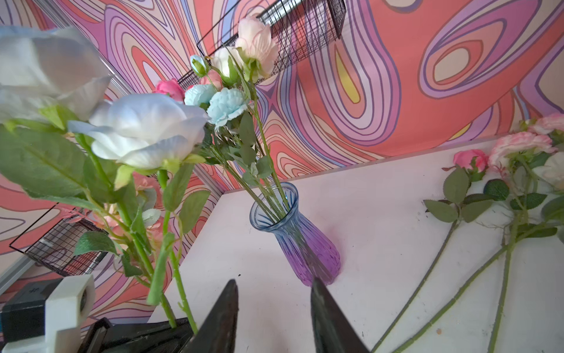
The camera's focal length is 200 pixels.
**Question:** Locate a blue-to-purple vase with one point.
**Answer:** column 307, row 244

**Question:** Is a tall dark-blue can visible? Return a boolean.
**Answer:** false

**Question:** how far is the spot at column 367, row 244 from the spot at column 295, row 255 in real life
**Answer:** 17.9 cm

